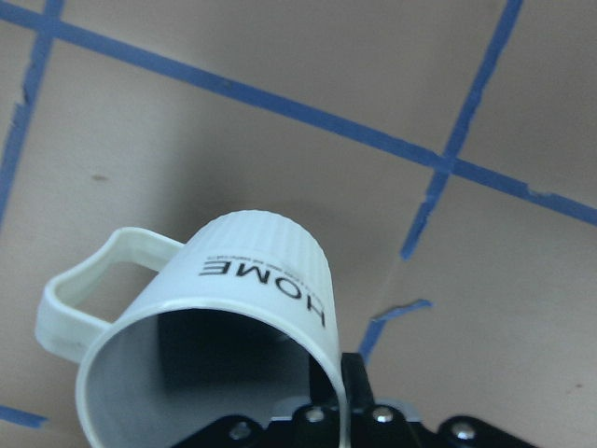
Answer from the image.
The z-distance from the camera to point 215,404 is 184 mm.
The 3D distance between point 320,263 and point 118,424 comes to 99 mm.
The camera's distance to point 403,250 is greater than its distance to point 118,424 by 113 mm.
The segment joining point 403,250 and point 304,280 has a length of 121 mm.
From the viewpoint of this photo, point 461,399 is 286 mm away.
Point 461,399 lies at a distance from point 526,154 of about 163 mm.
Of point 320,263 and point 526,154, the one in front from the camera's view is point 320,263.
